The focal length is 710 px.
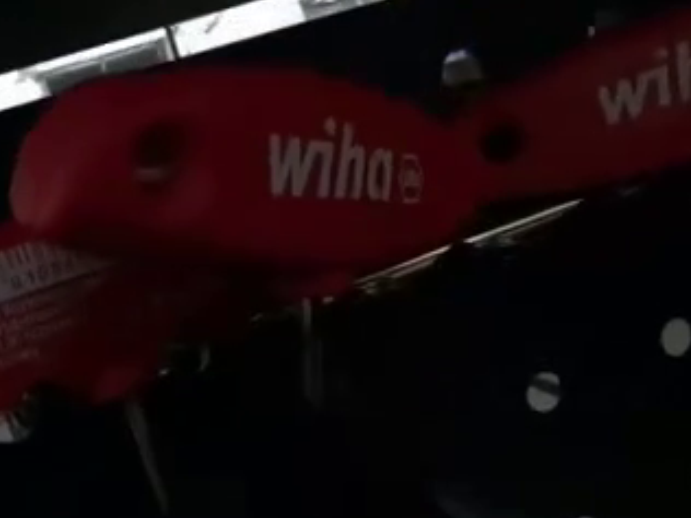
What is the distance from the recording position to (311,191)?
94 mm

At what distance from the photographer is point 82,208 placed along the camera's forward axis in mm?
79

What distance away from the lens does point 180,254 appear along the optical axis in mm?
87

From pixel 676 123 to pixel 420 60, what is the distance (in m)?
0.043

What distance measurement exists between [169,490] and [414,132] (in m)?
0.075

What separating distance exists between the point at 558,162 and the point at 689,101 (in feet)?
0.078

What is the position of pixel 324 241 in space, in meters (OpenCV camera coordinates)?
(-0.003, -0.002, 0.096)

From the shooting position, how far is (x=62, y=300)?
0.091m

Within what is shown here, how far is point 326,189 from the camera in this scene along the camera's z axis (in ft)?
0.312

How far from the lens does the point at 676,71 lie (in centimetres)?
11.9

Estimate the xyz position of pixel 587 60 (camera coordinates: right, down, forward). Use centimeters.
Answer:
(3.6, -3.0, 11.6)

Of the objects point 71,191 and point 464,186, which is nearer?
point 71,191

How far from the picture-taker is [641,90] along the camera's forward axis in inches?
4.62

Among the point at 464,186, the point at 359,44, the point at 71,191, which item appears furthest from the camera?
the point at 359,44

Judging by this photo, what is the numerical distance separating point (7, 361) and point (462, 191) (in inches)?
2.72

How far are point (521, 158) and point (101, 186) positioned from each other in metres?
0.065

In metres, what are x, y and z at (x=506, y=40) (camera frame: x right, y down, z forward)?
(0.029, -0.041, 0.139)

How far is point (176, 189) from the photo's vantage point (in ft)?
0.277

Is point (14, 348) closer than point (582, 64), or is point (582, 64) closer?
point (14, 348)

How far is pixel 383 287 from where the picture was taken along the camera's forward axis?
5.35 inches

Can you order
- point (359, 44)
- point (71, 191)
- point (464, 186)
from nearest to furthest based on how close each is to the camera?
point (71, 191), point (464, 186), point (359, 44)

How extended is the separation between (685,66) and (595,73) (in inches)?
0.60

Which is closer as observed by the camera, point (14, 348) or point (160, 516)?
point (14, 348)
